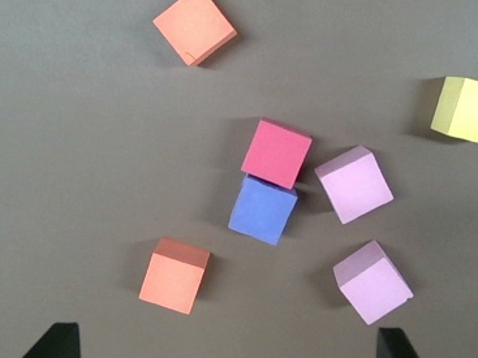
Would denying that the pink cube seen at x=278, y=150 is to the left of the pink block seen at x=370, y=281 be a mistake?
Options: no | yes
yes
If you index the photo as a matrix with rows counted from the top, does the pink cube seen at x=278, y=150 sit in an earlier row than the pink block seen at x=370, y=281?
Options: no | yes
yes
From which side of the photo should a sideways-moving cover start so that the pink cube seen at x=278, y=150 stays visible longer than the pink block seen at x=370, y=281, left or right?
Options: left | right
right
